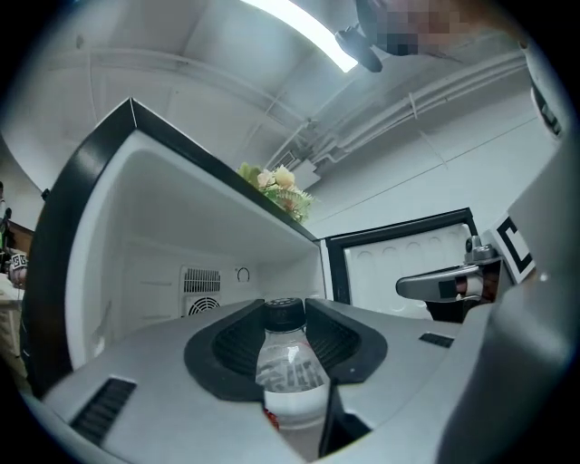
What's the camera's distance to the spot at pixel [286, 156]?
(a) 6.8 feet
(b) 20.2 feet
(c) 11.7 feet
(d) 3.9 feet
a
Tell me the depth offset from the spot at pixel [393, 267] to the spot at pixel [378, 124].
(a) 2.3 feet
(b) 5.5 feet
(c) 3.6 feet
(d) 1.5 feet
c
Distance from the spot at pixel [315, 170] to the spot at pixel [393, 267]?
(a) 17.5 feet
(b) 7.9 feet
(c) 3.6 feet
b
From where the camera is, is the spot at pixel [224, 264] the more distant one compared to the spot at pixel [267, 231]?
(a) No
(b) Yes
b
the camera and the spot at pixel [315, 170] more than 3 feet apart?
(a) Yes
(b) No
a
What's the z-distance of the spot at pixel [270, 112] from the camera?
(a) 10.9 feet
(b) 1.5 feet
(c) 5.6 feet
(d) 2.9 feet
c
